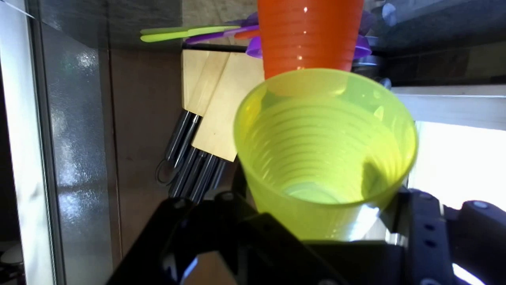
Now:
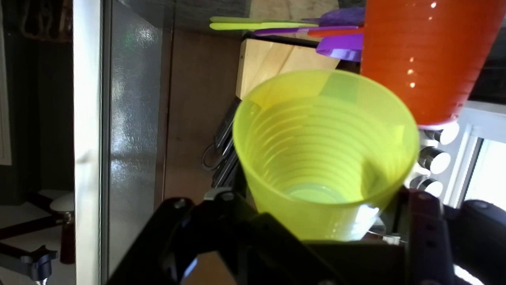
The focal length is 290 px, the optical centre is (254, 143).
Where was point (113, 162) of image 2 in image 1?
[61, 193]
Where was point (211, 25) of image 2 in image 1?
[142, 38]
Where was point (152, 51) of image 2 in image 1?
[90, 72]
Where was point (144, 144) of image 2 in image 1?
[93, 169]
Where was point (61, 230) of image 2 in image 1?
[16, 283]
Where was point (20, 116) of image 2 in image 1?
out of view
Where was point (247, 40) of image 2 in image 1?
[184, 51]
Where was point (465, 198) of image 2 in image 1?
[408, 176]
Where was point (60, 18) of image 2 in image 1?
out of view
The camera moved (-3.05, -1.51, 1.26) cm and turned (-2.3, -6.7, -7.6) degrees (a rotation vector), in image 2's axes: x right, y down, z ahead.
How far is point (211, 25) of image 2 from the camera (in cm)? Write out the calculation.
Same point in image 1: (142, 38)
Lens distortion: small
Without the rotation = (142, 38) rotated by (2.3, 6.7, 7.6) degrees = (193, 17)
Disparity in x = 193 - 211 = -18 px
Pixels from centre = 193 - 254 = -61 px
Depth = (focal length · move right - pixels from centre · move ahead) / disparity = (290 · (-3.05) - (-61) · 1.26) / (-18) = (-884.5 - (-76.86)) / (-18) = -807.64 / (-18) = 44.9 cm
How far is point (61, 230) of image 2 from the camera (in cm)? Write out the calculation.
Same point in image 1: (16, 283)
Lens distortion: small
Without the rotation = (16, 283) rotated by (2.3, 6.7, 7.6) degrees = (57, 231)
Disparity in x = 57 - 61 = -4 px, too small to triangulate
Depth by eye ≈ 253.1 cm
